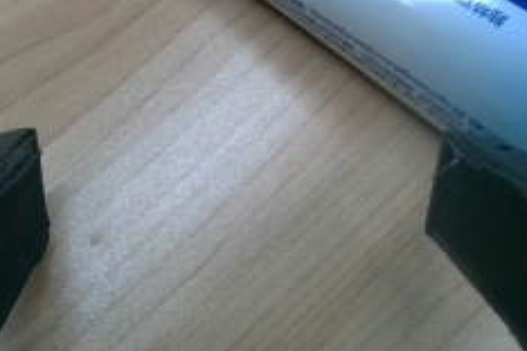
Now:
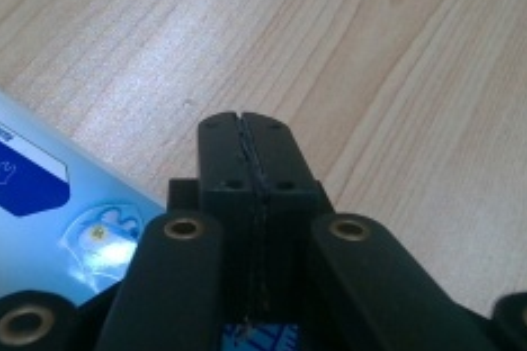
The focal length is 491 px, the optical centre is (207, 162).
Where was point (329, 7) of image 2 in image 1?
out of view
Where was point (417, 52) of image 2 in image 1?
out of view
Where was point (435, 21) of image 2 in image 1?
out of view
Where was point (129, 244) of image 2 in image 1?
out of view
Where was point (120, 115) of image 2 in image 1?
hidden
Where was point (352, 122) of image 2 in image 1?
out of view
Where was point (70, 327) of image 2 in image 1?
on the gripper
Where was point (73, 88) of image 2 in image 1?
out of view
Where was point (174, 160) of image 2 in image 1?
out of view
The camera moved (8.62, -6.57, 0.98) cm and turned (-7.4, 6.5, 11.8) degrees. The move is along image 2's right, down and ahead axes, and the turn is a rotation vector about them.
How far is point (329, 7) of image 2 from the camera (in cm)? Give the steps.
Match in image 1: out of view, so can't triangulate
Depth ~ 16.1 cm
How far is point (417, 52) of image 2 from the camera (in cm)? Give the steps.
Match in image 1: out of view, so can't triangulate
Depth ~ 16.0 cm
